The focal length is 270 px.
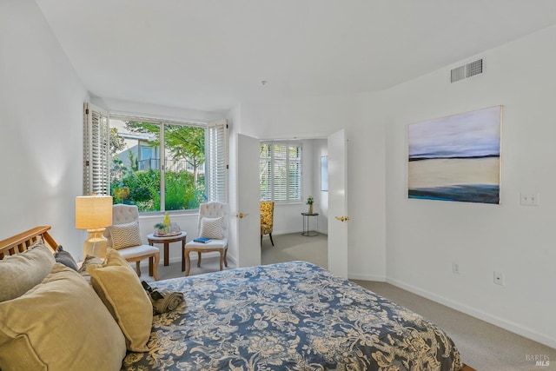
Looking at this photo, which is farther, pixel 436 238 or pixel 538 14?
pixel 436 238

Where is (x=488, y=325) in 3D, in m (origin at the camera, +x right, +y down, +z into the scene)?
(2.04, 1.36, 2.65)

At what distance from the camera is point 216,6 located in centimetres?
202

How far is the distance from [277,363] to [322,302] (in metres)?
0.65

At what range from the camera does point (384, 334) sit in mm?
1346

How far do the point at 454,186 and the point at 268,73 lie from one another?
247 cm

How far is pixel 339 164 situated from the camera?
3.79 metres

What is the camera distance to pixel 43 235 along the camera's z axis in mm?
2029

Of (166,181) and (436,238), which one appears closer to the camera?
(436,238)

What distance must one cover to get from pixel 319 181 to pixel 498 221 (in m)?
5.02

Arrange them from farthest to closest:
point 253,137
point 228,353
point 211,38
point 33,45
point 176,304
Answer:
point 253,137, point 211,38, point 33,45, point 176,304, point 228,353

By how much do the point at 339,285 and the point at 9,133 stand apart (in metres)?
2.35

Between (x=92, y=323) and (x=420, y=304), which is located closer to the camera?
(x=92, y=323)

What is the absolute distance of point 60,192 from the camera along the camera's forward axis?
267 centimetres

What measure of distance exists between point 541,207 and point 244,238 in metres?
3.28

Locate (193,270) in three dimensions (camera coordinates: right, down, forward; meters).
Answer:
(-1.33, 1.34, 4.29)

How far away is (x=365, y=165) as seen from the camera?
394 cm

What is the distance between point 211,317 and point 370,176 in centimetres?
304

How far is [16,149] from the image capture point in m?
1.75

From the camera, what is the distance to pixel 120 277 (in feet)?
4.33

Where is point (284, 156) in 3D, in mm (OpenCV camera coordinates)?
(176, -774, 7383)

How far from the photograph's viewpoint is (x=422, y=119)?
3348 millimetres

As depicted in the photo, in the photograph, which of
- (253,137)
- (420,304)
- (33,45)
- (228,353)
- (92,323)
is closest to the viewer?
(92,323)
